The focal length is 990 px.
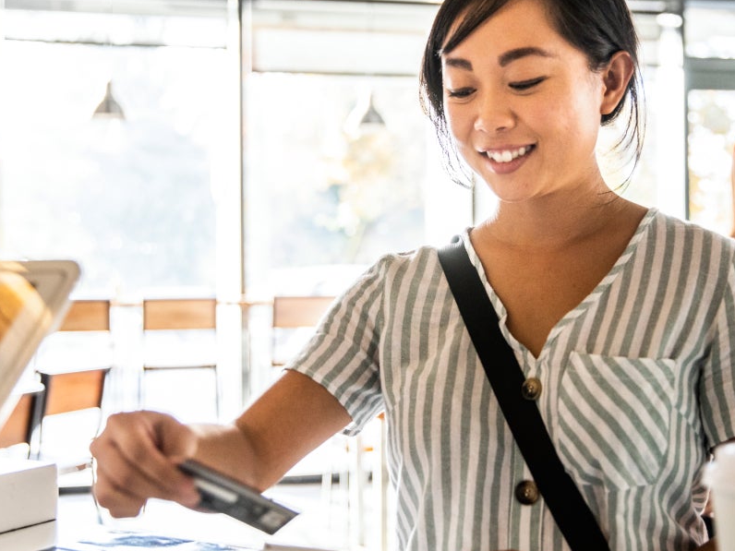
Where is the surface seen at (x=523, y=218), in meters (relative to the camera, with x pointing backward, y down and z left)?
(-1.26, -0.07, -0.20)

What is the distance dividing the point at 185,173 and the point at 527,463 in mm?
5425

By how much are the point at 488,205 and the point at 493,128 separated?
5263 mm

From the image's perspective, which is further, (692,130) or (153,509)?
(692,130)

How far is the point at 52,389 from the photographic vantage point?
382 centimetres

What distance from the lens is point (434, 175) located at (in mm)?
6435

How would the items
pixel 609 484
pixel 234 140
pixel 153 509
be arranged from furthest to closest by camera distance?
1. pixel 234 140
2. pixel 153 509
3. pixel 609 484

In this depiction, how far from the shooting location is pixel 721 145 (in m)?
6.35

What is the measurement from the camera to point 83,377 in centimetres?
402

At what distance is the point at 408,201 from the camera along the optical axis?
21.0ft

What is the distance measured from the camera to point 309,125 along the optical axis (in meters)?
6.28

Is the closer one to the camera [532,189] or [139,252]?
[532,189]

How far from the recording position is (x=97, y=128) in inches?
246

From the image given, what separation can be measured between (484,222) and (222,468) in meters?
0.47

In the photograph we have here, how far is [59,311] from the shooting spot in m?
0.70

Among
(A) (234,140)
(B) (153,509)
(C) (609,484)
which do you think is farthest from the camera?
(A) (234,140)

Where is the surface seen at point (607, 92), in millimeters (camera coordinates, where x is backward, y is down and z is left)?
(-1265, -237, -310)

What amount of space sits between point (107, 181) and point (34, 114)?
575 mm

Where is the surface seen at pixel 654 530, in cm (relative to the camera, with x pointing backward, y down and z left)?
(-109, 28, -32)

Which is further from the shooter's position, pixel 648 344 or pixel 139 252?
pixel 139 252

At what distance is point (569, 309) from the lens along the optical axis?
1.19 m

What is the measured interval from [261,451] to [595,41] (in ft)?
2.10

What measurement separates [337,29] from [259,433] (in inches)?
212
